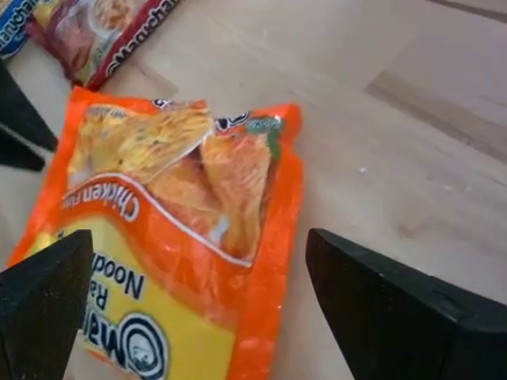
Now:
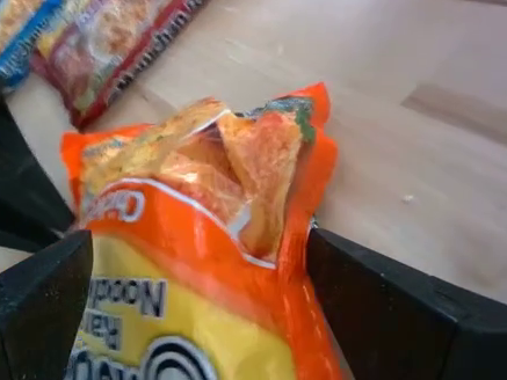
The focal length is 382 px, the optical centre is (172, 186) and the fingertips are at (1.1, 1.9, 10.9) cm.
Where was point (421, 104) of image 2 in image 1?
[380, 91]
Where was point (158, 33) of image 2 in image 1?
[153, 9]
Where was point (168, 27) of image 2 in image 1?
[163, 3]
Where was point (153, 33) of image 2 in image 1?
[149, 9]
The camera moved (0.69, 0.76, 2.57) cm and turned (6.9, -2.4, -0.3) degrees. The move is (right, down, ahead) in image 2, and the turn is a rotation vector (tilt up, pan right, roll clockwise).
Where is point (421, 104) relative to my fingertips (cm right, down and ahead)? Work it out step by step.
Match in image 1: (380, 91)
Lens distortion: small
Corrected for the turn = (380, 91) rotated by (-6.9, 2.4, 0.3) degrees = (397, 138)
Parallax in y = 138 - 104 = 34 px
Pixels from centre = 138 - 186 = -48 px
Depth = (focal length * move down - pixels from centre * move ahead) / parallax = (382 * 0.76 - (-48) * 2.57) / 34 = (290.32 - (-123.36)) / 34 = 413.68 / 34 = 12.2 cm
Right of the camera = (x - centre x) * depth / focal length = (421 - 172) * 12.2 / 382 = 8.0 cm
Down from the camera = (y - centre y) * depth / focal length = (104 - 186) * 12.2 / 382 = -2.6 cm
From the fingertips = (right, down, depth) - fingertips = (8.0, -2.6, 12.2) - (1.1, 1.9, 10.9) = (6.9, -4.5, 1.3) cm
If I closed now, would that point be between the fingertips? no
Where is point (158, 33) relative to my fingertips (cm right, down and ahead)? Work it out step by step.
Match in image 1: (153, 9)
Lens distortion: small
Corrected for the turn = (153, 9) rotated by (-6.9, 2.4, 0.3) degrees = (170, 62)
Parallax in y = 62 - 33 = 29 px
Pixels from centre = 62 - 186 = -124 px
Depth = (focal length * move down - pixels from centre * move ahead) / parallax = (382 * 0.76 - (-124) * 2.57) / 29 = (290.32 - (-318.68)) / 29 = 609 / 29 = 21.0 cm
Right of the camera = (x - centre x) * depth / focal length = (158 - 172) * 21.0 / 382 = -0.8 cm
Down from the camera = (y - centre y) * depth / focal length = (33 - 186) * 21.0 / 382 = -8.4 cm
From the fingertips = (right, down, depth) - fingertips = (-0.8, -8.4, 21.0) - (1.1, 1.9, 10.9) = (-1.9, -10.3, 10.1) cm
If I closed now, would that point be between the fingertips? no
